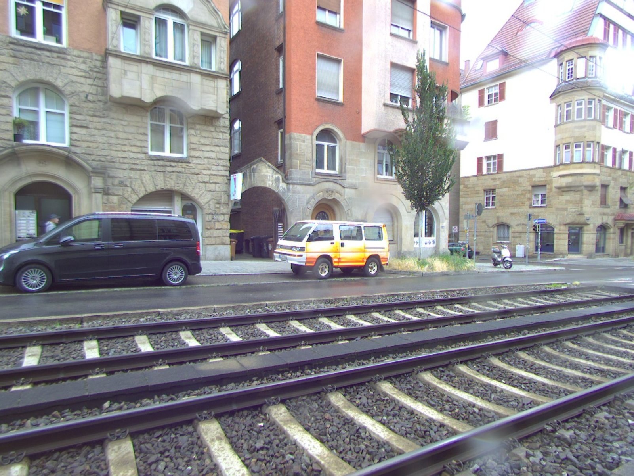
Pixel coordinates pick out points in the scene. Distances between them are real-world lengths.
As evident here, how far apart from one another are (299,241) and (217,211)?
4877mm

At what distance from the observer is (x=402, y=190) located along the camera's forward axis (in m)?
17.6

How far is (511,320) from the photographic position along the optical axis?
7.14m

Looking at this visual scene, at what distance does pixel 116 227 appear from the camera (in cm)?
969

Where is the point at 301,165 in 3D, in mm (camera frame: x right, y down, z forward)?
(-750, -3241, 18098)

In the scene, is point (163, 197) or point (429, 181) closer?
point (163, 197)

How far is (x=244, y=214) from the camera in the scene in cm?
2211

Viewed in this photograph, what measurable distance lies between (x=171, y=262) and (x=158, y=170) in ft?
18.5

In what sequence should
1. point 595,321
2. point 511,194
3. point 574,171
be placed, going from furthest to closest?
point 511,194 → point 574,171 → point 595,321

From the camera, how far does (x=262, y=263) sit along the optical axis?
51.5ft

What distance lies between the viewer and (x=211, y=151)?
51.6 ft

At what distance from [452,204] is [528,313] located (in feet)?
134

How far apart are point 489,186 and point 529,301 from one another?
104ft

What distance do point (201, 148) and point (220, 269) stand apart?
520 centimetres

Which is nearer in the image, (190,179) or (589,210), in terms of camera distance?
(190,179)

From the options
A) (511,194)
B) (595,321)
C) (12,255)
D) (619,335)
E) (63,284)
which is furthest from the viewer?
(511,194)

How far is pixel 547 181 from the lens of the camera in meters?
34.7

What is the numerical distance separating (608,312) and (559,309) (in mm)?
1413

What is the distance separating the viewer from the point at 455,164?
46.5 metres

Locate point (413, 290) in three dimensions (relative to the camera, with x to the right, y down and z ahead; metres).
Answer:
(2.44, 1.30, 10.06)

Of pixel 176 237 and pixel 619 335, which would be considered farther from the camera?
pixel 176 237

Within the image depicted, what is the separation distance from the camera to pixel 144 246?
394 inches

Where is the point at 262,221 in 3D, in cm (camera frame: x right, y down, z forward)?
(-289, -85, 2031)
